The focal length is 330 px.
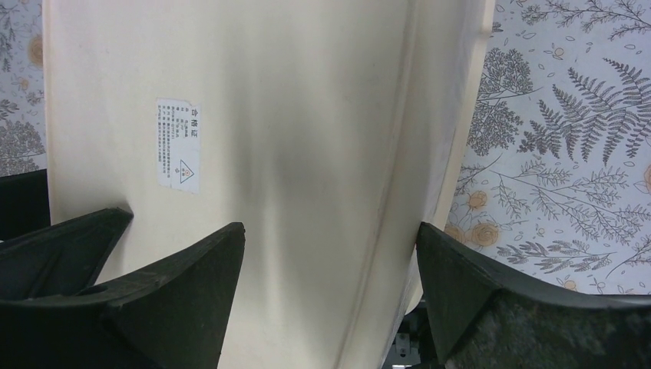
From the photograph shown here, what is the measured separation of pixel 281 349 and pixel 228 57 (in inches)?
5.78

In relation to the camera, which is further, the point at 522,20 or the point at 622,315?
the point at 522,20

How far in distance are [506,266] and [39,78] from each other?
1.864ft

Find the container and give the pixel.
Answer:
(307, 115)

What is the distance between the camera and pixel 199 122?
0.168 meters

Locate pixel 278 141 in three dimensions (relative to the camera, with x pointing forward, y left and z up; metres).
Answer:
(0.151, 0.023, 0.022)

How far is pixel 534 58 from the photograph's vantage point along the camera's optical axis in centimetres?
32.1

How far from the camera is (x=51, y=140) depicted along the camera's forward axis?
8.30 inches

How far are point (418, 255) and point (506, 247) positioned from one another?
274mm

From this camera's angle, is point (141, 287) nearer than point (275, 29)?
Yes

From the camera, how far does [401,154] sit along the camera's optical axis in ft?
0.438

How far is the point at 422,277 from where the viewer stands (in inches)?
5.20

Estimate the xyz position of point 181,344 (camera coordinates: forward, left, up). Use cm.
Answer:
(8.8, 3.9, -4.2)

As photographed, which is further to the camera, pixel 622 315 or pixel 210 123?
pixel 210 123

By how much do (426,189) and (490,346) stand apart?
0.075 m

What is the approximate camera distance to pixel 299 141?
14.7 cm

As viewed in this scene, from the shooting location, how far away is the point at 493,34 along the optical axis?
324mm

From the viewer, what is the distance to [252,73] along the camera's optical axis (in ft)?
0.497
